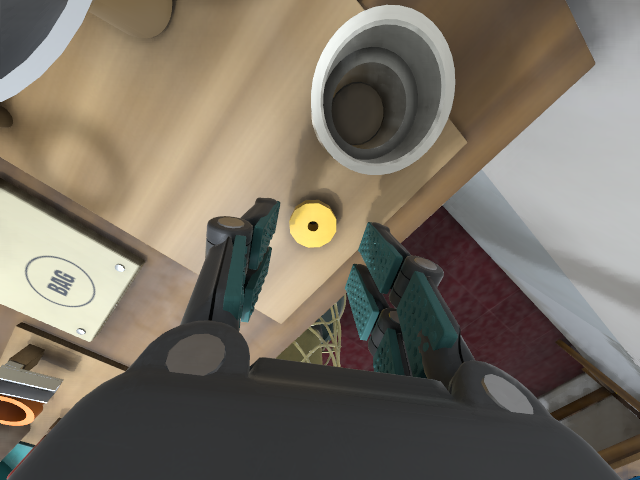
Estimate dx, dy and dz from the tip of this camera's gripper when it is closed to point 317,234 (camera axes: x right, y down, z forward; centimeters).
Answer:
(0.0, -1.6, 5.1)

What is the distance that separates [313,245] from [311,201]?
0.036 meters

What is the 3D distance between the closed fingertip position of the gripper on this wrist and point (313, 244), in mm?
56

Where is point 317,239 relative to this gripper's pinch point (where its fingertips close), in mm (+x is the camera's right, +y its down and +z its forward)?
(0, -12, 53)

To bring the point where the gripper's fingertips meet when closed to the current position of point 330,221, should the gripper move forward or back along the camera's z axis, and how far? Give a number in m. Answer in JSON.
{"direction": "forward", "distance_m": 0.047}

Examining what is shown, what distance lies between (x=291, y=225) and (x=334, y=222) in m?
0.034

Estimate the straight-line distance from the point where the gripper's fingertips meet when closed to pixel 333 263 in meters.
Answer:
0.083

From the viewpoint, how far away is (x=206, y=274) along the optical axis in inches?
2.43

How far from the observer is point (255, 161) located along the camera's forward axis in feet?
0.561

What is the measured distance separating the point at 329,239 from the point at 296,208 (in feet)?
0.119

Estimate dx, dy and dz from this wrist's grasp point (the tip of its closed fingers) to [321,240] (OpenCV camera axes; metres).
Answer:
(0.003, -0.012, 0.054)

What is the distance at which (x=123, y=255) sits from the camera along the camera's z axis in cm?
19.5

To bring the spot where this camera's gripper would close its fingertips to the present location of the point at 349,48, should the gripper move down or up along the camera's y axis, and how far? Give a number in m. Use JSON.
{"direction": "up", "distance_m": 0.087}

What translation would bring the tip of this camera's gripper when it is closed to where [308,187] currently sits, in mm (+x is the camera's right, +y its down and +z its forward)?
(-7, -54, 52)

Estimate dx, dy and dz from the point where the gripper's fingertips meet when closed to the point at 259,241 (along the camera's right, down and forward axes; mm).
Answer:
(-22, -11, -38)

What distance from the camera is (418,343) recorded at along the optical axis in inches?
2.65

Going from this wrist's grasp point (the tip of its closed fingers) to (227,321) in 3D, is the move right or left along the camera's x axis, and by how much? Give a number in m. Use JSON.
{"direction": "left", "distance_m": 0.018}

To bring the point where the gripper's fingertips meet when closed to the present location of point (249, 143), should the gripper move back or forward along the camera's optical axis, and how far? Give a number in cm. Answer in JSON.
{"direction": "forward", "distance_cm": 3.7}

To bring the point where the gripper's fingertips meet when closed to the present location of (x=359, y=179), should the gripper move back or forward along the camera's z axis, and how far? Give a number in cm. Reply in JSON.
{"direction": "forward", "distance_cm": 5.1}

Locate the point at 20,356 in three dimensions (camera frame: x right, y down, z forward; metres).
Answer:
(-0.299, 0.116, 0.224)
